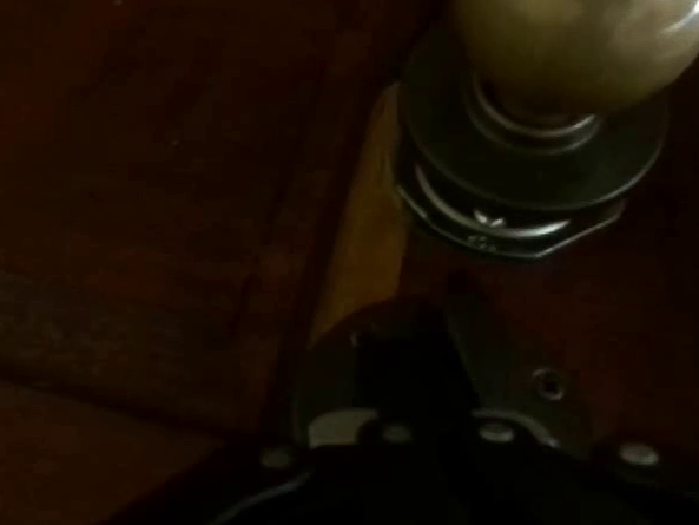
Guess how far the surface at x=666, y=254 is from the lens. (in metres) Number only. 0.230
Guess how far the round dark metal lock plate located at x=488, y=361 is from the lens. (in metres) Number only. 0.186
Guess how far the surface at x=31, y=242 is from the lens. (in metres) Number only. 0.227
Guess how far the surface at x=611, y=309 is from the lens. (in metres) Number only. 0.217
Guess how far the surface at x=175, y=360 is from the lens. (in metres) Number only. 0.210
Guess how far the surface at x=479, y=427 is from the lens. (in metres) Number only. 0.133
